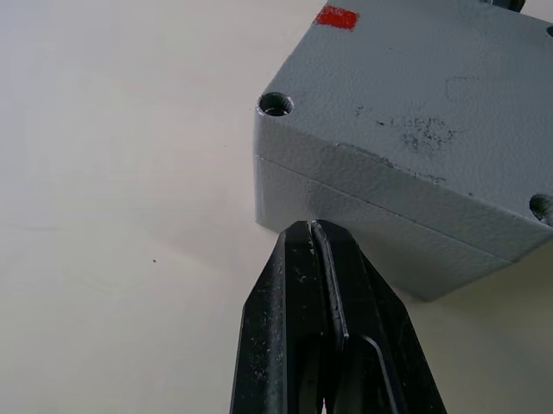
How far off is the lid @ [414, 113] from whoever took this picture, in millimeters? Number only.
80
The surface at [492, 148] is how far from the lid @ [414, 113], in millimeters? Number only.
19
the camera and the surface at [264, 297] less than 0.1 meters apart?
yes
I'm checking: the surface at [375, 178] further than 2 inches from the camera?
yes
